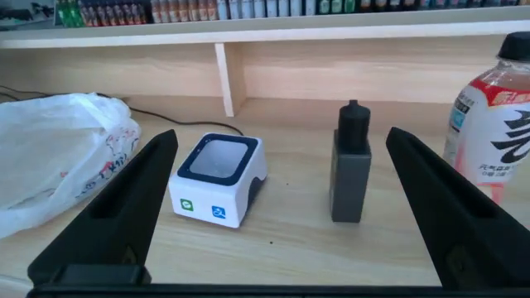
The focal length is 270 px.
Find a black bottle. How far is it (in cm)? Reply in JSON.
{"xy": [352, 154], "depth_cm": 26.7}
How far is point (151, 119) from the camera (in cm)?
59.0
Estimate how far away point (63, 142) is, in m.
0.509
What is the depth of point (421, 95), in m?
0.549
